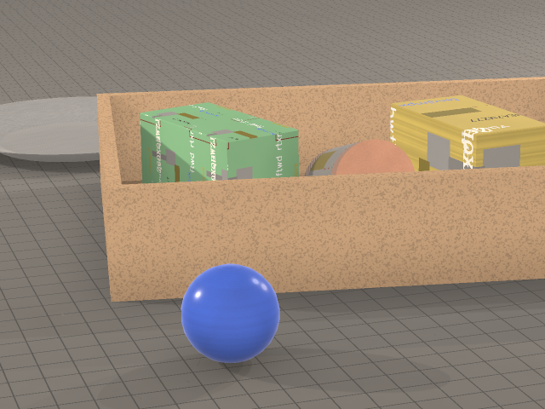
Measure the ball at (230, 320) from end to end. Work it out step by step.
Real size ≈ 5.5 cm
Edge pixels: (230, 264), (230, 362)
Size in the image = 362 - 264 = 98 px
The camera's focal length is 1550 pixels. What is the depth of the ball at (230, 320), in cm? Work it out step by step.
Distance from the camera = focal length × real size / size in the image = 1550 × 5.5 / 98 = 87.0 cm
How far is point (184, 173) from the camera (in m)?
1.157
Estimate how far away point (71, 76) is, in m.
1.725
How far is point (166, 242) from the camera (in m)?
0.989
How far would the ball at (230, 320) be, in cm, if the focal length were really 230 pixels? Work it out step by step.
Distance from the camera = focal length × real size / size in the image = 230 × 5.5 / 98 = 12.9 cm
